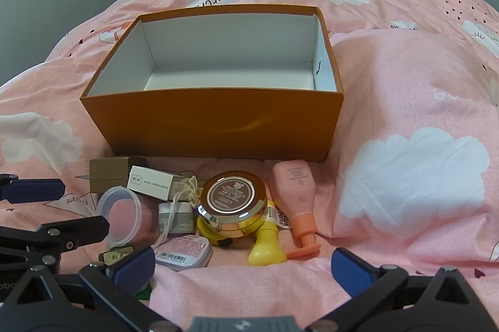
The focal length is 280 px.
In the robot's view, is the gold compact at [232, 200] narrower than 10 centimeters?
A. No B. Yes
B.
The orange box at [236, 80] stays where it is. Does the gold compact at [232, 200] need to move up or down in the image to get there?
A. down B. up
B.
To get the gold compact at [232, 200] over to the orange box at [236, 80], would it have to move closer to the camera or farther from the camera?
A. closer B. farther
B.
